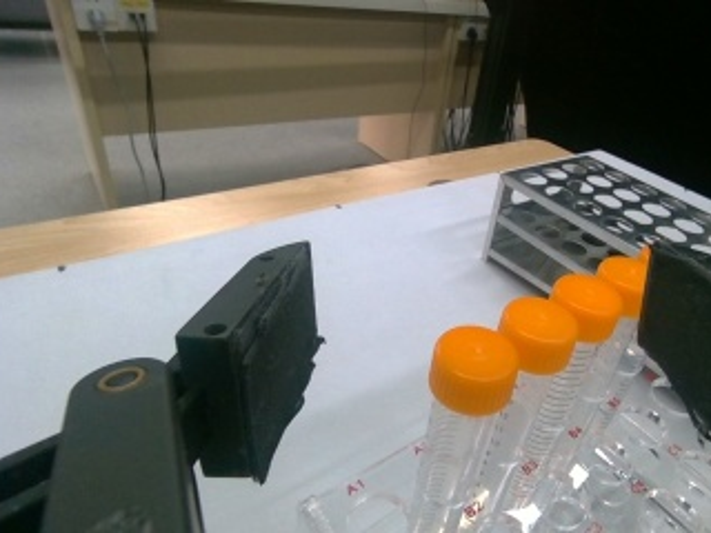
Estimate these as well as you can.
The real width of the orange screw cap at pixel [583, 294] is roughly 21 mm.
